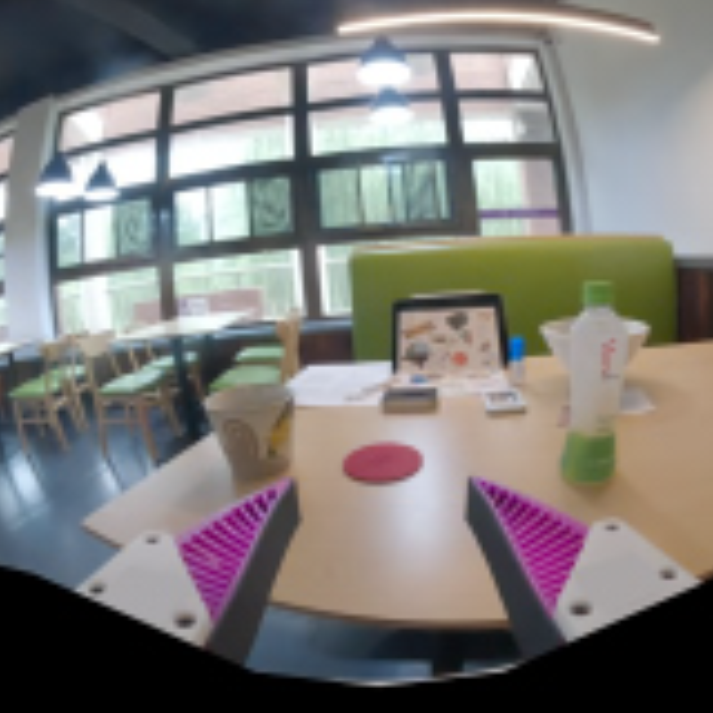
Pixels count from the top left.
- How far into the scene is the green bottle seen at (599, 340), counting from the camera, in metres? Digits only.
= 0.290
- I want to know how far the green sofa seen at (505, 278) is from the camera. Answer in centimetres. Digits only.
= 131.1
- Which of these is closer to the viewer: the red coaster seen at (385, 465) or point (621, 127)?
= red coaster seen at (385, 465)
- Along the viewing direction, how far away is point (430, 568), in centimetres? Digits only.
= 25.1
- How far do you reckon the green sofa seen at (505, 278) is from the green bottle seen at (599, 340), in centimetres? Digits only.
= 110.4
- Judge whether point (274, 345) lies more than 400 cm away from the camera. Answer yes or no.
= No.
